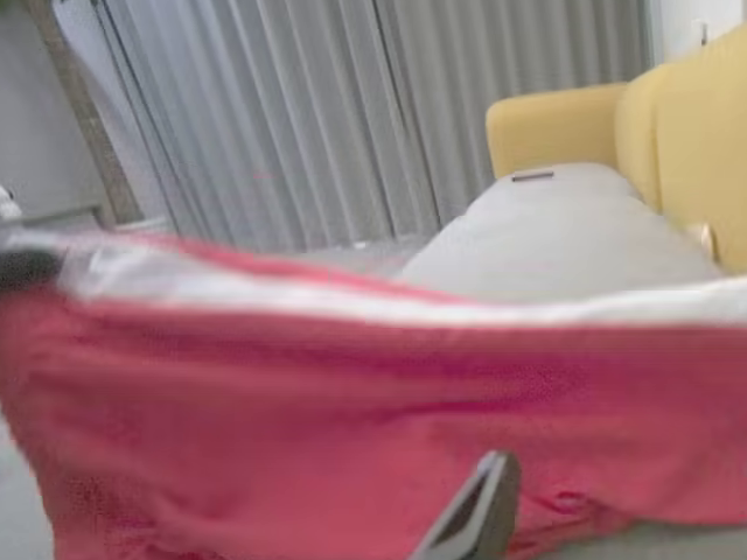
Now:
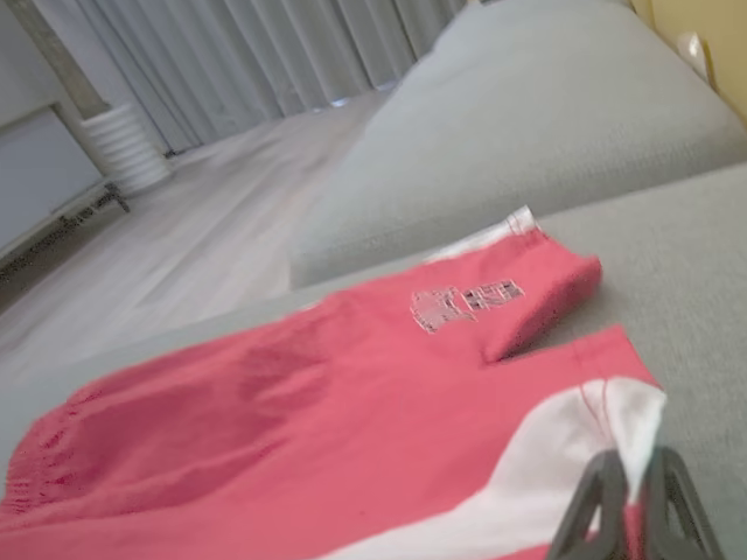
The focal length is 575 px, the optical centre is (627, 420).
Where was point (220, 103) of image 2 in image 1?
[248, 229]
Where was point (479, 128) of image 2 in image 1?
[520, 274]
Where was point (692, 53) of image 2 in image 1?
[701, 239]
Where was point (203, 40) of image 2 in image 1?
[248, 176]
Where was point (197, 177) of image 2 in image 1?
hidden
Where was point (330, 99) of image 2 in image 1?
[354, 241]
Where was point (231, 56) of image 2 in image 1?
[270, 193]
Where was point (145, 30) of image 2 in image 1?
[196, 160]
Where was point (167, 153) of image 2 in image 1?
hidden
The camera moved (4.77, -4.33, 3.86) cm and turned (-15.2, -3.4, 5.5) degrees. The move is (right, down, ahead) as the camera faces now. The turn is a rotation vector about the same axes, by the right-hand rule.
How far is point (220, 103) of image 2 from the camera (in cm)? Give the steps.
Match in image 1: (248, 229)
Lens distortion: too large to triangulate
Depth by eye: about 329.6 cm
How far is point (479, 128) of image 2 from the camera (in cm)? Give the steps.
Match in image 1: (520, 274)
Lens distortion: small
With the camera's turn undone = (520, 274) rotated by (15.2, 3.4, -5.5) degrees = (523, 109)
Disparity in x = 523 - 479 = 44 px
Pixels from centre = 523 - 627 = -104 px
Depth = (focal length * move right - pixels from centre * move ahead) / disparity = (575 * 4.77 - (-104) * 3.86) / 44 = (2742.75 - (-401.44)) / 44 = 3144.19 / 44 = 71.5 cm
